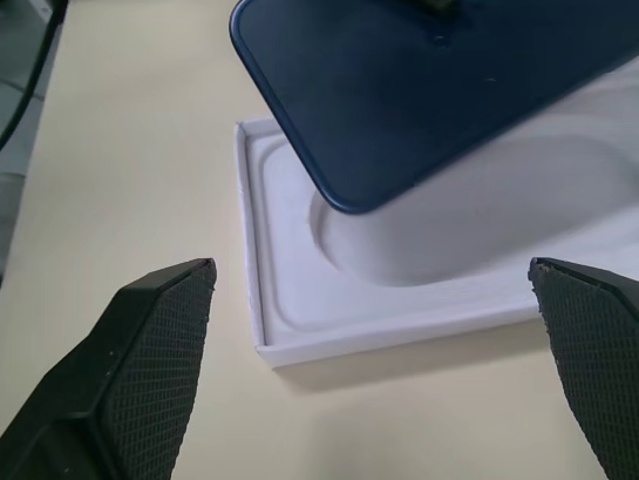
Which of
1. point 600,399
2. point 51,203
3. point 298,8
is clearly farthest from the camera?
point 51,203

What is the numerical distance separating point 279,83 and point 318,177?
0.03 meters

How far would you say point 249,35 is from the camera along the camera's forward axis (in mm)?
149

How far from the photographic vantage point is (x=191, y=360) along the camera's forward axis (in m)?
0.09

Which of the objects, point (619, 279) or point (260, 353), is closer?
point (619, 279)

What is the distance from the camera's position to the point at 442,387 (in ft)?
0.46

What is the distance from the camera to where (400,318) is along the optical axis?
0.15 meters

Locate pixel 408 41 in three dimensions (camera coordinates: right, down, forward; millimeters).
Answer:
(28, -62, 142)

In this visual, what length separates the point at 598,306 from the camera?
3.02 inches

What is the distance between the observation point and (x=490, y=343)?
14.4cm

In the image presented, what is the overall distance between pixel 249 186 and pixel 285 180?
0.01 metres

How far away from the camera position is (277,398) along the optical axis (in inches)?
5.71

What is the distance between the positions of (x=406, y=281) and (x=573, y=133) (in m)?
0.09

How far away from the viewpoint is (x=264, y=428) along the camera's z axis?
0.462 ft

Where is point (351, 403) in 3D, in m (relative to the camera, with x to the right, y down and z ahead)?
(0.010, 0.050, 0.142)

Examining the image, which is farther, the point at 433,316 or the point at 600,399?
the point at 433,316

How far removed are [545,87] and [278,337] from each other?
0.381ft

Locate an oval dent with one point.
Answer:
(516, 196)
